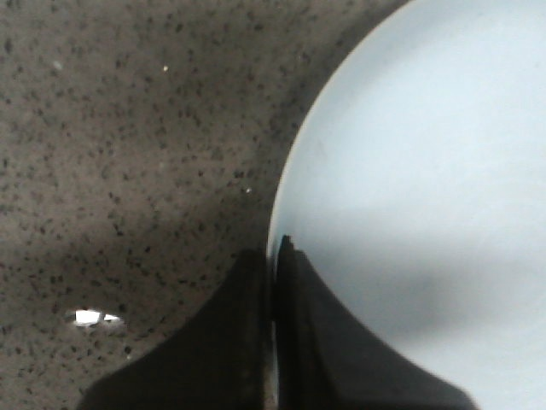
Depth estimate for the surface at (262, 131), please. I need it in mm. 138
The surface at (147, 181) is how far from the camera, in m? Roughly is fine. 0.14
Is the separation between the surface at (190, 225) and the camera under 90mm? No
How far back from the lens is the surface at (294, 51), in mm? 139
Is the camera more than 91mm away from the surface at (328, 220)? Yes
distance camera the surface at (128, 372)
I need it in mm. 62
